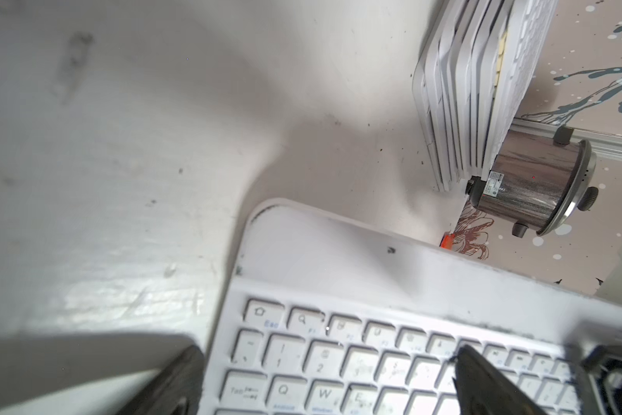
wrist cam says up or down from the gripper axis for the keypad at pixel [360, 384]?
down

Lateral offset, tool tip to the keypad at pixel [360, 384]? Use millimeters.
right 14

